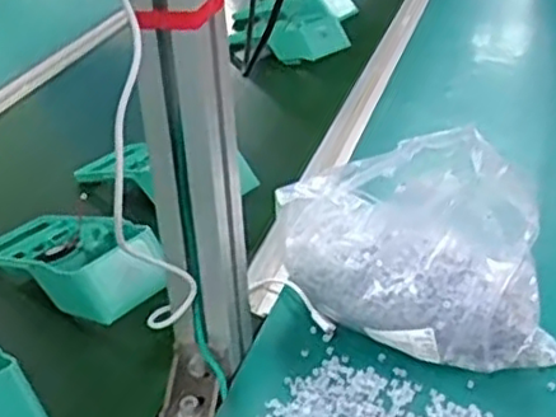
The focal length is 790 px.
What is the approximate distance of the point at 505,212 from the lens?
1.780 feet

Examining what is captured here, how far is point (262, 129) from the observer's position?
1.039 meters

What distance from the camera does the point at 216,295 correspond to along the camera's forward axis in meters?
0.505

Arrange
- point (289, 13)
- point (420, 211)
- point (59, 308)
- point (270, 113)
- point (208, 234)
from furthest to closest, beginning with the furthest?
1. point (289, 13)
2. point (270, 113)
3. point (59, 308)
4. point (420, 211)
5. point (208, 234)

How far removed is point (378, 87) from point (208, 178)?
22.81 inches

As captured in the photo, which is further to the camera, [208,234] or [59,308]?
[59,308]

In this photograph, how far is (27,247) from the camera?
689mm

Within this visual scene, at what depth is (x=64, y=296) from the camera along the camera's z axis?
606 millimetres

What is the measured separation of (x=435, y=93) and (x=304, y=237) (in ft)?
1.693

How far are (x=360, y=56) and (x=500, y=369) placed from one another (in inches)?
25.18

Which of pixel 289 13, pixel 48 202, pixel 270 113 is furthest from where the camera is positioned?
pixel 289 13

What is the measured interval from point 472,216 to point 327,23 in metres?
0.579

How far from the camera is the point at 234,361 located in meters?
0.536

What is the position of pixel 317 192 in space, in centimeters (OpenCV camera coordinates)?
(2.7, -1.1, 55.1)

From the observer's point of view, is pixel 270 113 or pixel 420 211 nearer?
pixel 420 211

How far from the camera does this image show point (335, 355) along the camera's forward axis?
1.856 ft

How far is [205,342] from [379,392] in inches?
4.77

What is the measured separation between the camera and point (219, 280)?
501 millimetres

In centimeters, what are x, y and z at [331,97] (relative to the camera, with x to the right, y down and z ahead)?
(7.1, -14.7, 104.8)

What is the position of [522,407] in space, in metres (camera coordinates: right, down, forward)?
(0.157, 0.128, 0.509)

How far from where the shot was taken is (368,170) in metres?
0.541

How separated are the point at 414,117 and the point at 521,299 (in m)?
0.489

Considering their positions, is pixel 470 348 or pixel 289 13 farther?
pixel 289 13
